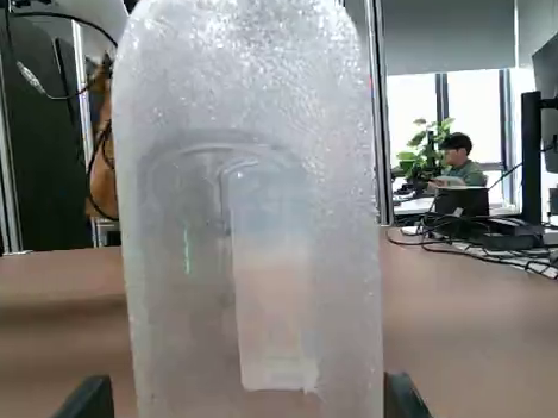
The Euclidean distance from the gripper fingertips to the bottle is 0.056 metres.
